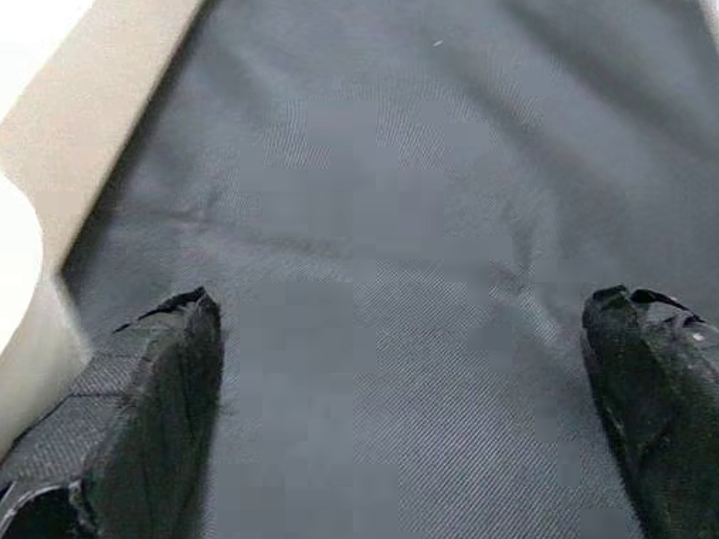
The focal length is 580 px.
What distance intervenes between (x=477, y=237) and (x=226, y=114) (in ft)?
0.244

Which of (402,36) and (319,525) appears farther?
(402,36)

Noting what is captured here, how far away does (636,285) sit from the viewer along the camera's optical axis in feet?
0.391

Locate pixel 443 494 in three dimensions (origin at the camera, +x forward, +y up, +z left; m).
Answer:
(0.089, -0.034, -0.013)

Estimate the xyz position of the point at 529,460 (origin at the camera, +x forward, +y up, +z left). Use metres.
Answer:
(0.093, -0.030, -0.027)

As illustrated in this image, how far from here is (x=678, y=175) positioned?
143mm

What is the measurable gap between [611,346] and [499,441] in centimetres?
2.3

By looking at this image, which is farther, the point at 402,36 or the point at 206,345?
the point at 402,36

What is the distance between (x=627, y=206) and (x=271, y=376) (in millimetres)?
90

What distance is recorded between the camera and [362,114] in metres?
0.153

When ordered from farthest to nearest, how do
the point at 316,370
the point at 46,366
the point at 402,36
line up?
the point at 402,36, the point at 316,370, the point at 46,366

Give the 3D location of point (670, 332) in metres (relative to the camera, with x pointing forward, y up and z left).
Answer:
(0.079, -0.009, -0.042)

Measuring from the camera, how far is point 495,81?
0.165 meters

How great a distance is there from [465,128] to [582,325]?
66 mm

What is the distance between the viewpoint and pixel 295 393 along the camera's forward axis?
99 millimetres

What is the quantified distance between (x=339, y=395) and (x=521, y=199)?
2.56 inches

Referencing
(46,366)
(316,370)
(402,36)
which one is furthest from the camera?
(402,36)

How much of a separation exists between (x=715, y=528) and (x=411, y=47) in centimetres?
15.0

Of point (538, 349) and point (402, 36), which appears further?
point (402, 36)

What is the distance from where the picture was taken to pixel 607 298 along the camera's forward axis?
3.65 inches

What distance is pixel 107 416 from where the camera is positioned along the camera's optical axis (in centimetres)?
6.3

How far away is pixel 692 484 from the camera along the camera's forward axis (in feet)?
0.231

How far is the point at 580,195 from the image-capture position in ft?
0.442
